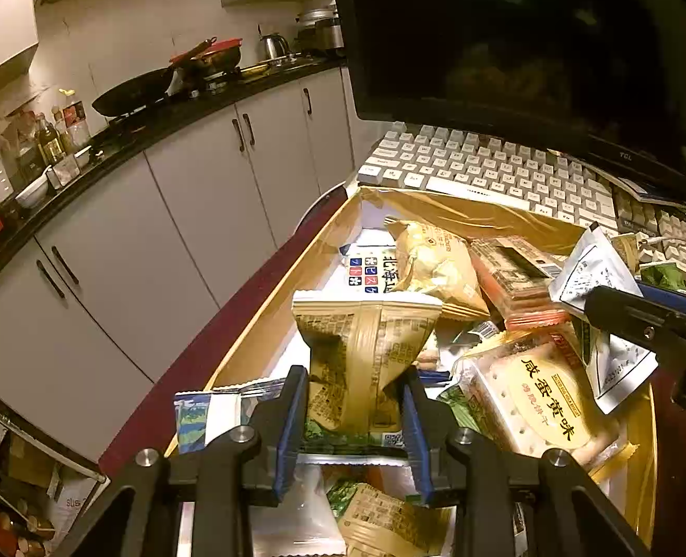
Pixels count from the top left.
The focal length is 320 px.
Query: quick q: the point at 532,423 farther from cam than the point at 308,510? (yes/no)
Result: Yes.
Query: which of the point at 202,284 and the point at 602,262 does the camera see from farther away
Reply in plain English.
Result: It's the point at 202,284.
Query: Looking at this photo, is the point at 523,235 farther from the camera than the point at 257,388? (yes/no)
Result: Yes.
Query: Quick one: depth of the point at 252,77? Reply in plain English.
Result: 1.092 meters.
Query: how far is the point at 602,262 from the point at 308,510 in real life
Reply in plain English.
Result: About 0.173 meters, straight-line.
